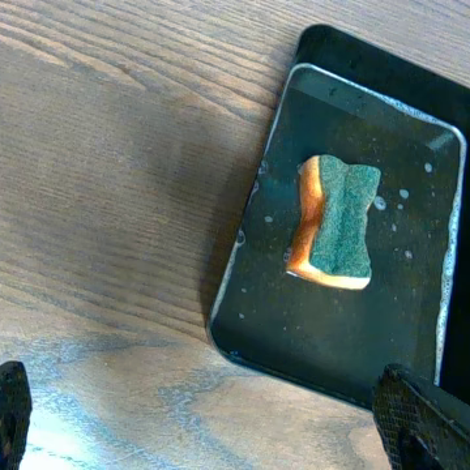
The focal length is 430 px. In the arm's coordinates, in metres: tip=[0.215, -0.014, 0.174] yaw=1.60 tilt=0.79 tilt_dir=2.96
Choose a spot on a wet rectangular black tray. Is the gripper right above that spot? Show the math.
Wet rectangular black tray: at (372, 111)
Going straight down, the gripper lands at: (139, 377)
Error right in the picture ≈ 0.185 m
Error up in the picture ≈ 0.217 m
Picture right, in the arm's axes = (cos(yaw), sin(yaw)) = (cos(1.60), sin(1.60)) = (-0.029, 1.000)
Picture up, in the arm's axes = (-sin(yaw), cos(yaw)) = (-1.000, -0.029)
Move = error right * picture right + error up * picture up = 0.185 * (-0.029, 1.000) + 0.217 * (-1.000, -0.029) = (-0.222, 0.179) m
Target = tip + move = (0.215, -0.014) + (-0.222, 0.179) = (-0.007, 0.165) m
Distance to move = sqrt((-0.222)^2 + 0.179^2) = 0.285 m
Lined up (within 0.02 m)? 0.285 >= 0.02, so no
